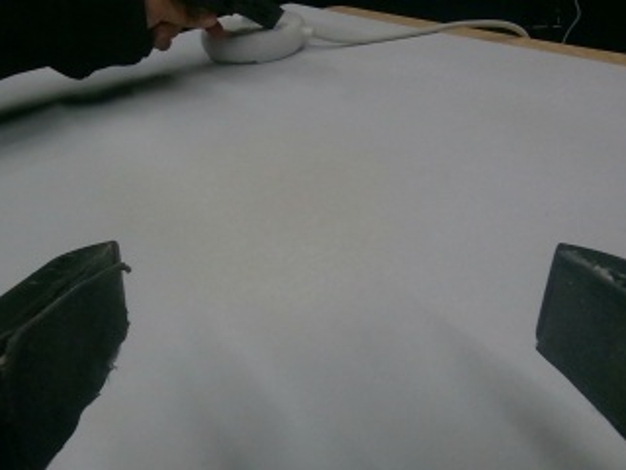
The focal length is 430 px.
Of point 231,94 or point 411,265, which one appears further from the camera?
point 231,94

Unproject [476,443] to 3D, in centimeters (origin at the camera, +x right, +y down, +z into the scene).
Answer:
(5.4, 6.9, 14.3)

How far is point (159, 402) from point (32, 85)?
0.45 metres

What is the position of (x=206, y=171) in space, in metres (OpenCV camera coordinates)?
(-0.073, -0.043, 0.287)

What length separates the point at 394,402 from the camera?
0.509 ft

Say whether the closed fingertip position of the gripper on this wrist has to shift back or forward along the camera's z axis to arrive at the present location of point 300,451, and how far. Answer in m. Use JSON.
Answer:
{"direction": "forward", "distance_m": 0.030}

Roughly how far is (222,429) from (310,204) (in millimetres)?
138

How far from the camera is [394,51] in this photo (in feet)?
1.48

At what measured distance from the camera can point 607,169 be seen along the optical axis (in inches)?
10.40

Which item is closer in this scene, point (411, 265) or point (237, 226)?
point (411, 265)

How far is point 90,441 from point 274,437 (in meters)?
0.07

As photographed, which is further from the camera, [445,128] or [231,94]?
[231,94]

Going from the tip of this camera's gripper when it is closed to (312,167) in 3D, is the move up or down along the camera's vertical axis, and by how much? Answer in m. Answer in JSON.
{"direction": "up", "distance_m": 0.051}

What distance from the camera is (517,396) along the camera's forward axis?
0.15 meters

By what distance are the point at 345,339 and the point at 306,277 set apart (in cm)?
4.0

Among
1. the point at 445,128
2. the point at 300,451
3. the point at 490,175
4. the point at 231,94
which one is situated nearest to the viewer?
the point at 300,451

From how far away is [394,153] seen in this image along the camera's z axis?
29.1cm

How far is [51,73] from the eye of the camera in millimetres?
471

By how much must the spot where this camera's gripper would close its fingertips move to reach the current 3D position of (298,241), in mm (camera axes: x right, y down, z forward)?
(-10, -3, 114)

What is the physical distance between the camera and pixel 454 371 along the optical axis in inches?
6.46

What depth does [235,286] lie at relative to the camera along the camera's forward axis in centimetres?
20.3

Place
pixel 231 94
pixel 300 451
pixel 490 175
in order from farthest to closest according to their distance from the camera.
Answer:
pixel 231 94 → pixel 490 175 → pixel 300 451

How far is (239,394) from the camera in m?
0.16

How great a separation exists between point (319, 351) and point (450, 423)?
5.4 centimetres

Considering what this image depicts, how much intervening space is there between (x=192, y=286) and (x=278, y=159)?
0.12m

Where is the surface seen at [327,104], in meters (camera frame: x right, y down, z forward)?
(0.012, -0.109, 0.359)

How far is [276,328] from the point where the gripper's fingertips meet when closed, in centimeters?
8.0
